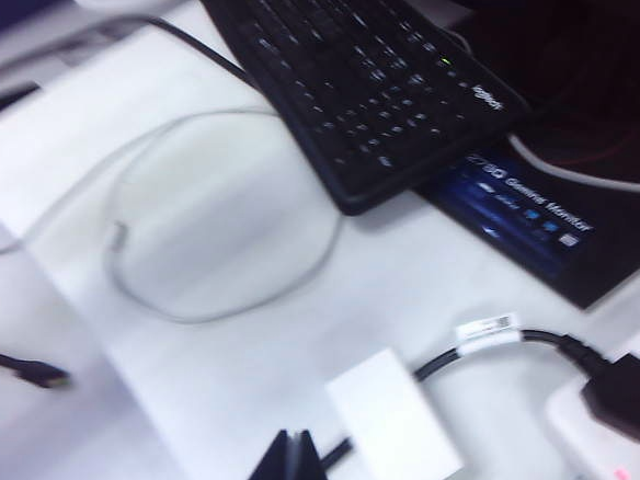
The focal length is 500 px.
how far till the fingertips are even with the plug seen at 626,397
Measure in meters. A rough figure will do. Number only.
0.10
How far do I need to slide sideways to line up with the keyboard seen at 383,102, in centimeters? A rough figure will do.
4 right
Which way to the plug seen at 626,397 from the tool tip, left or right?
right
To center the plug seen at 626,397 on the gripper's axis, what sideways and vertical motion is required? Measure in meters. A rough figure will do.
0.14 right; 0.10 down
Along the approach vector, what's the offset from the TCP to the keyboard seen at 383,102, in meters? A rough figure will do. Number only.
0.32
